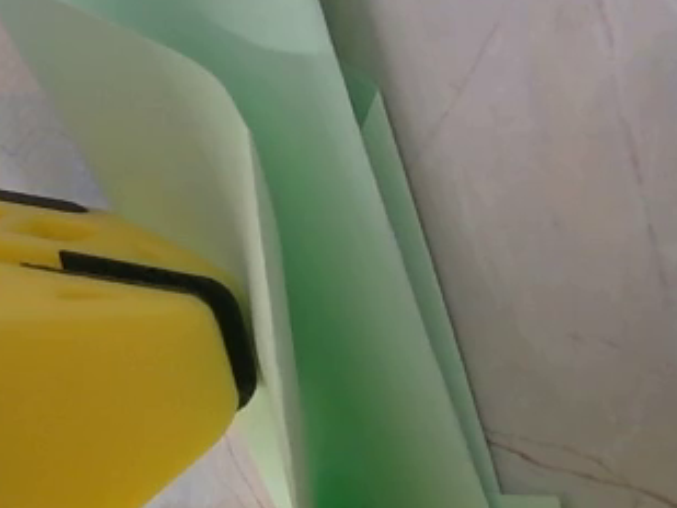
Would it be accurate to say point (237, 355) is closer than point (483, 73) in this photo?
No

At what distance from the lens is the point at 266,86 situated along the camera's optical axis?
9.5cm

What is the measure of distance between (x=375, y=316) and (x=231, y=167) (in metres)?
0.024

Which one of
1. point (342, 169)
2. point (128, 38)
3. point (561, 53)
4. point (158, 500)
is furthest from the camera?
point (158, 500)

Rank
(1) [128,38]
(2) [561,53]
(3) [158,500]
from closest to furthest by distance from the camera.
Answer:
(2) [561,53], (1) [128,38], (3) [158,500]

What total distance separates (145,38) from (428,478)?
0.062 m

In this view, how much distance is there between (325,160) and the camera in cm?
8.9

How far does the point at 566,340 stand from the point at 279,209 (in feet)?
0.127

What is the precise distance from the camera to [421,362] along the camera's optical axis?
83 mm

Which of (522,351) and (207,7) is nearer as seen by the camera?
(522,351)

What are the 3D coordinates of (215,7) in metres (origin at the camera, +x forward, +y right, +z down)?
(0.101, -0.014, -0.029)

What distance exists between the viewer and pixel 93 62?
0.117 metres

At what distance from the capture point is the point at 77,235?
111mm

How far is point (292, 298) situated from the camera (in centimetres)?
9.8

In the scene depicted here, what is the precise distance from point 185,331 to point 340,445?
0.022 metres

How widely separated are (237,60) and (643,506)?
63 mm

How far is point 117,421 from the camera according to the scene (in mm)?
83

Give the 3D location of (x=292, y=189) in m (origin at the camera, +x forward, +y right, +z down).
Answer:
(0.094, -0.005, -0.007)

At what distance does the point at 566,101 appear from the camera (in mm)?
67

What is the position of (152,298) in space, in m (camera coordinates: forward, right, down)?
(0.088, -0.019, 0.005)

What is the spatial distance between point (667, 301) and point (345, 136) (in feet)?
0.121

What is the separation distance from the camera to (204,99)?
3.86 inches

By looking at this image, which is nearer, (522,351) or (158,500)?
(522,351)
